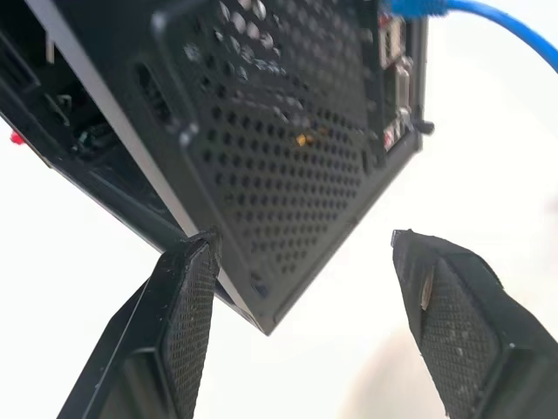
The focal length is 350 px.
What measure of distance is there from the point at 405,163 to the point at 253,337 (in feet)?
0.546

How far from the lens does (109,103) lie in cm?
9.4

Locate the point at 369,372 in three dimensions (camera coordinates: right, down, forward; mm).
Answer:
(46, 82, 174)

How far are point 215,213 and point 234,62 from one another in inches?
2.13

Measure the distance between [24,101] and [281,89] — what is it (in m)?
0.345

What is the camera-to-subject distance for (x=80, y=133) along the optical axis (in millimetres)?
395

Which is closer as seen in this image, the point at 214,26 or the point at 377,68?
the point at 214,26

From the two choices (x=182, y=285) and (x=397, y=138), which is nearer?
(x=182, y=285)

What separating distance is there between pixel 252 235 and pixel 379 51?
114mm

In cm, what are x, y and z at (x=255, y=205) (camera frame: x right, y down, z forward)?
(-1.0, -0.2, 14.7)

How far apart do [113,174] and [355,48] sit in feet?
0.962

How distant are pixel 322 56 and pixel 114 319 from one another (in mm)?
128

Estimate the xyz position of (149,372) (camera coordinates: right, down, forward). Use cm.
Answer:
(-2.3, 2.8, 6.0)

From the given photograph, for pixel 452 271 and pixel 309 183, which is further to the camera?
pixel 309 183

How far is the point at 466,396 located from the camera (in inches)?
2.54

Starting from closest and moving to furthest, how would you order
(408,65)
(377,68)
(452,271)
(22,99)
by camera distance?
(452,271)
(377,68)
(408,65)
(22,99)

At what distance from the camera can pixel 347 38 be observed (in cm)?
15.4

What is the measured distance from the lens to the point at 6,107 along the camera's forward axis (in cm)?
34.2

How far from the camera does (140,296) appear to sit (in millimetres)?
68

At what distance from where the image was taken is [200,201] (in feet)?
0.405

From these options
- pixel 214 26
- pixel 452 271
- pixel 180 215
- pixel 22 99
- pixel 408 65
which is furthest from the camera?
pixel 22 99

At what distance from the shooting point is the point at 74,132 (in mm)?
389

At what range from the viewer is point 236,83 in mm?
117
